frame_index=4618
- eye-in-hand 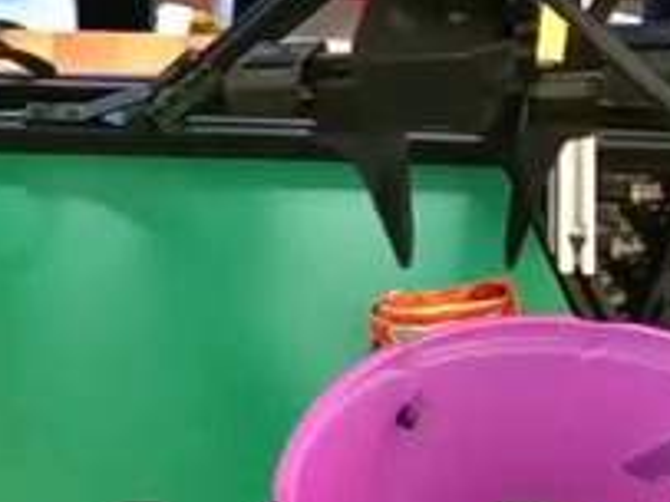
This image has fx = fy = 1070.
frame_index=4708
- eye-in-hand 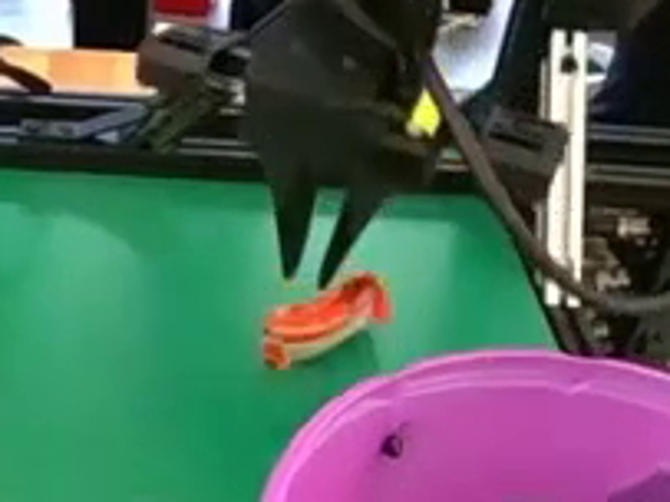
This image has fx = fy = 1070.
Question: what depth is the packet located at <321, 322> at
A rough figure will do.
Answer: 518 mm

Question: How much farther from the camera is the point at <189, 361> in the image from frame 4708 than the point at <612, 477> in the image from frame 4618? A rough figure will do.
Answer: 143 mm

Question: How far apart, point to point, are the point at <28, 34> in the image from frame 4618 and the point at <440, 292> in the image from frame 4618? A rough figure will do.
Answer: 378 mm

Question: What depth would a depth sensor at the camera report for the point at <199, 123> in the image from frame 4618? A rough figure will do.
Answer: 647 mm

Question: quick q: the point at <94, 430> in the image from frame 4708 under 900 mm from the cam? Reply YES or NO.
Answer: YES

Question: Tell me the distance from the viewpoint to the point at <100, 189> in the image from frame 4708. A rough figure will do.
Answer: 619 mm

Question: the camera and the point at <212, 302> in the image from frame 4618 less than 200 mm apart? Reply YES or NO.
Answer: NO

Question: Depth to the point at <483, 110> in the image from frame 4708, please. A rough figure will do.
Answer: 635 mm

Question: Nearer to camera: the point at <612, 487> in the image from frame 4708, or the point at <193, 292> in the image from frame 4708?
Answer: the point at <612, 487> in the image from frame 4708

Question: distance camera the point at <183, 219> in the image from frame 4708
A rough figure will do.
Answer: 607 mm

